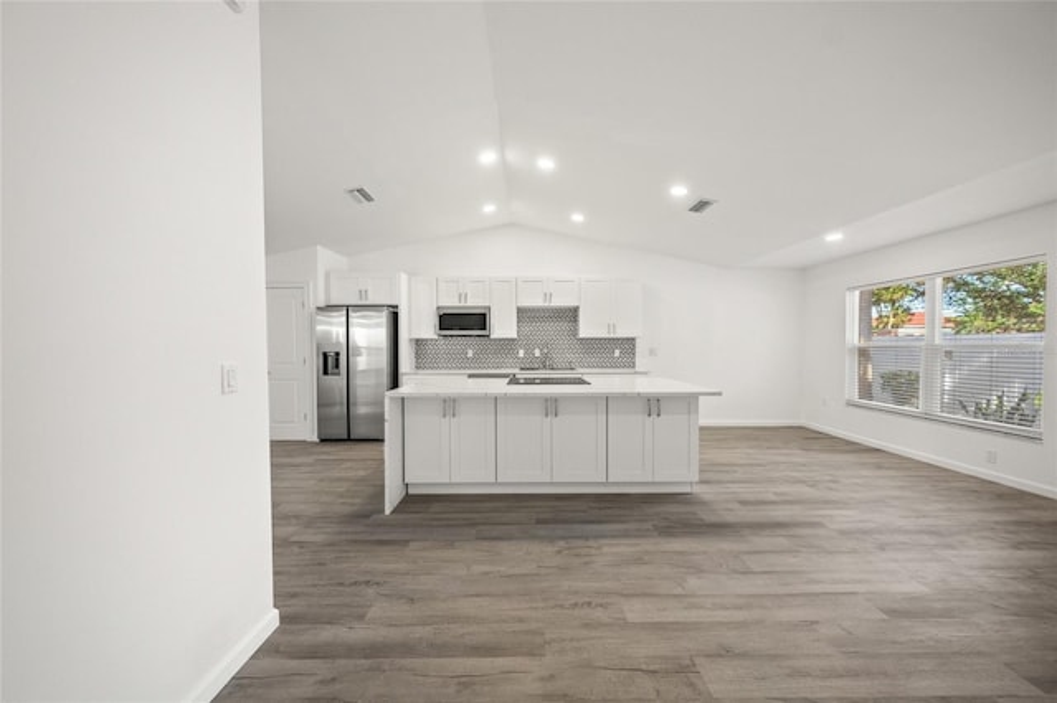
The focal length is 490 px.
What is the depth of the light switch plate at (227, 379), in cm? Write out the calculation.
Opposite edges: (228, 363), (228, 395)
True span ≈ 11.1 cm
Span in the image = 395 − 363 = 32 px
Depth = focal length × true span ÷ span in the image = 490 × 11.1 ÷ 32 = 170.0 cm
